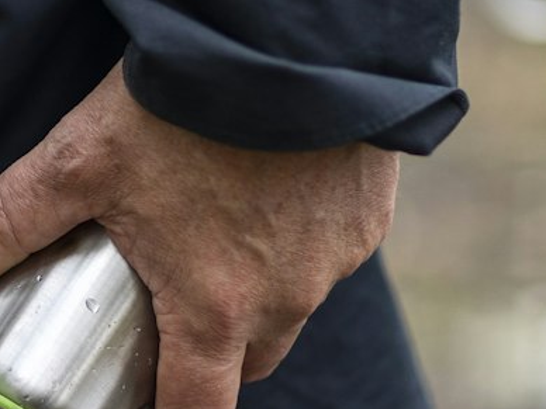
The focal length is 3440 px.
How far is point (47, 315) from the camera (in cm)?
110.8
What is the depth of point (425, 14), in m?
1.074
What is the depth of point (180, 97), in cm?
106.7
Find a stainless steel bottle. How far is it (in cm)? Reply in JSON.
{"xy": [44, 371], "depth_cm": 110.3}
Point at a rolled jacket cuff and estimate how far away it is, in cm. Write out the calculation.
Location: (279, 97)
Endpoints: (123, 63), (452, 127)
Span in the image = √((452 − 123)² + (127 − 63)²) = 335 px
Real span ≈ 10.3 cm
Depth = focal length × real span ÷ span in the image = 3440 × 10.3 ÷ 335 = 105.8 cm
